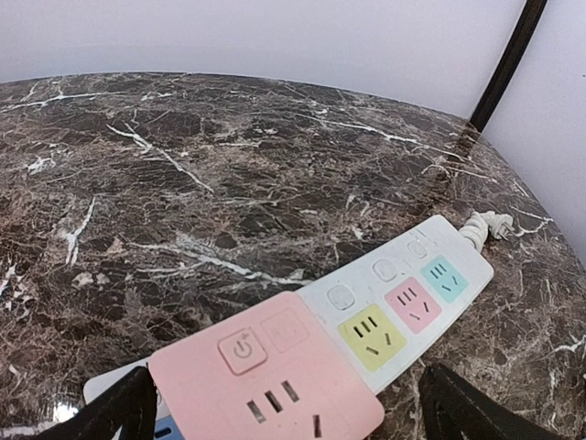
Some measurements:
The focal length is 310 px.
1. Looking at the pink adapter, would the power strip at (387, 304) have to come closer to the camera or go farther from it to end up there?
closer
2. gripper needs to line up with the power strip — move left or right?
right
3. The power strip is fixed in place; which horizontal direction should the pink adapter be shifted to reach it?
right
